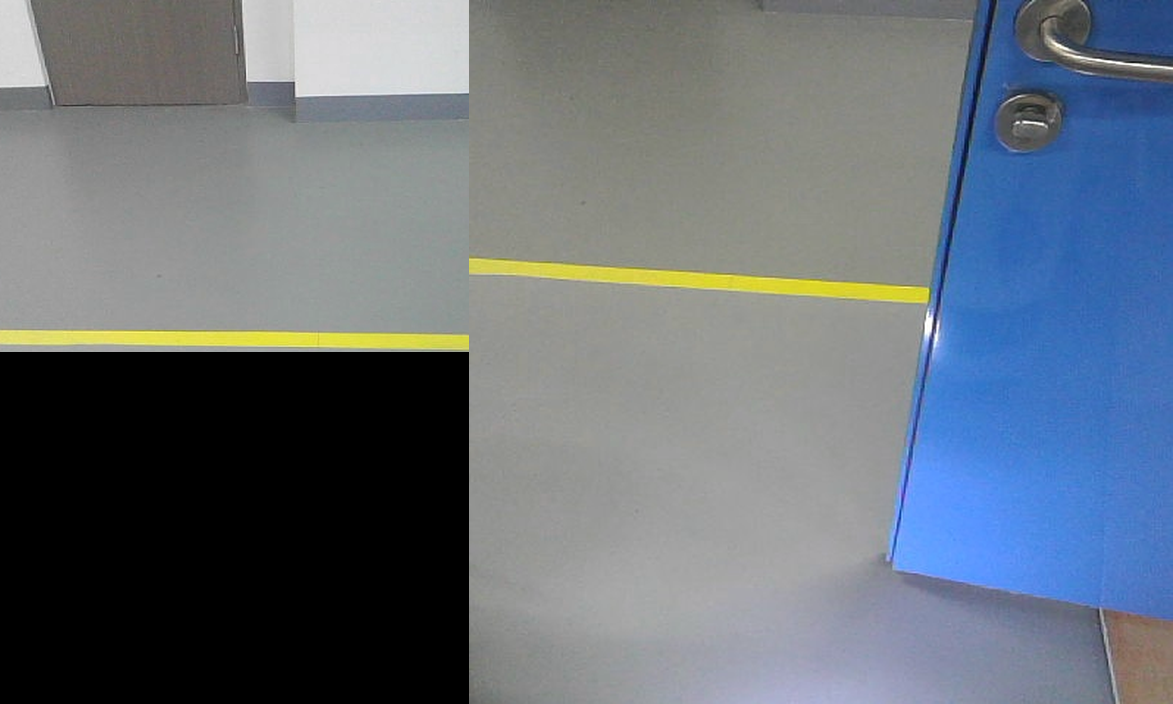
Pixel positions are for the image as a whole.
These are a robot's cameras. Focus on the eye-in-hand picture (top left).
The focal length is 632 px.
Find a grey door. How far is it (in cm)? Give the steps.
Location: (135, 36)
Opposite edges: (38, 38), (242, 38)
Apparent size = 242 - 38 = 204 px
Actual size ≈ 93.3 cm
Depth = focal length × actual size / apparent size = 632 × 93.3 / 204 = 289.0 cm
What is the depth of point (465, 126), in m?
2.580
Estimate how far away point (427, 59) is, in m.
2.533
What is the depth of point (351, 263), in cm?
178.5
